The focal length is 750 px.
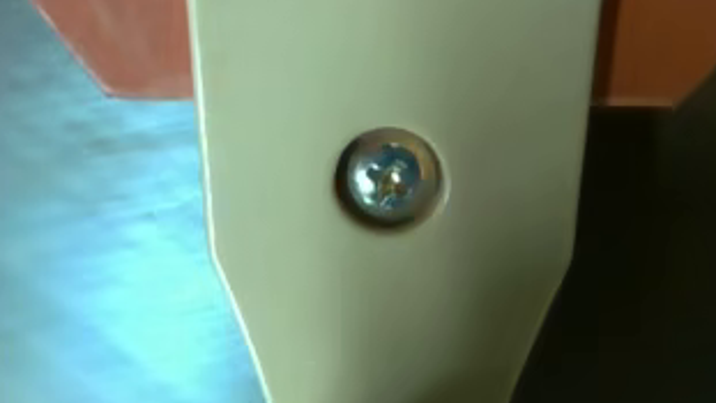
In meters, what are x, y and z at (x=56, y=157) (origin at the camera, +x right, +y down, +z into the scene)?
(-0.036, -0.005, 0.092)

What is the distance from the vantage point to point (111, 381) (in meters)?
0.10

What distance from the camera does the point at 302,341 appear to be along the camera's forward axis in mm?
70

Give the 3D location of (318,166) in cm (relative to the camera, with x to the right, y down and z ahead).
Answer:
(-0.3, -0.3, 6.5)

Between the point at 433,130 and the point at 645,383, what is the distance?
1.84 inches

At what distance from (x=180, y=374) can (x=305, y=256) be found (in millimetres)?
41

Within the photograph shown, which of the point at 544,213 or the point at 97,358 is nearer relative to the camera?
the point at 544,213

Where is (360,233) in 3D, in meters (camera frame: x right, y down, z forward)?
(0.000, 0.003, 0.067)

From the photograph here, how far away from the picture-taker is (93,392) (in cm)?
10.2

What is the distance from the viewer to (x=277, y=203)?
0.218 ft

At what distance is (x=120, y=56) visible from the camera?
0.223 ft

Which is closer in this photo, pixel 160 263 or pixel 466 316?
pixel 466 316

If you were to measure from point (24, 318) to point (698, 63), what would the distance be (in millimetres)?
87

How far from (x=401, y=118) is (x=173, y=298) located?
0.151ft

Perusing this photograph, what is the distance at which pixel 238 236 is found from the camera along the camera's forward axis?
6.8 centimetres

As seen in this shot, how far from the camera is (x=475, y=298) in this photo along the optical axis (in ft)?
0.22

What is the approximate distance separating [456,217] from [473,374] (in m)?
0.02

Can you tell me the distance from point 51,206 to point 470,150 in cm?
5.7

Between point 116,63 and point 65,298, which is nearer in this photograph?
point 116,63

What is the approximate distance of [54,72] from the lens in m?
0.09

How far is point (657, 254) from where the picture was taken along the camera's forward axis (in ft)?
0.27
